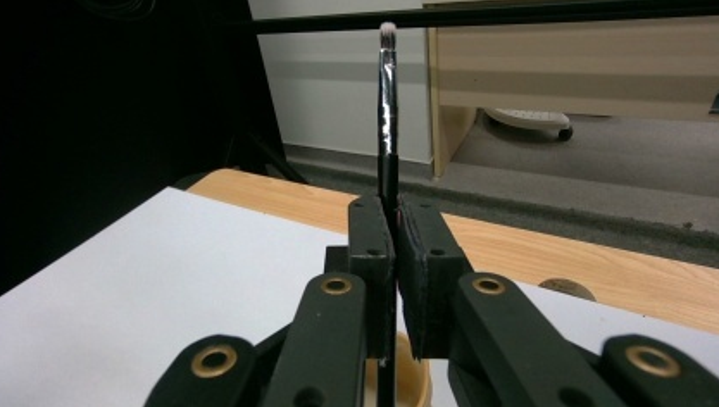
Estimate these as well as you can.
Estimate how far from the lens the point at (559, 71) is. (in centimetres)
117.5 centimetres
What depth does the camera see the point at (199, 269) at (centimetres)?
41.1 centimetres
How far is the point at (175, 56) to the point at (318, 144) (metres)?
0.706 metres
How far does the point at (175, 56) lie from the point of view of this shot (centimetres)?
121.9 centimetres
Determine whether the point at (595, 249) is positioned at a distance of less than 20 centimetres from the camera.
no
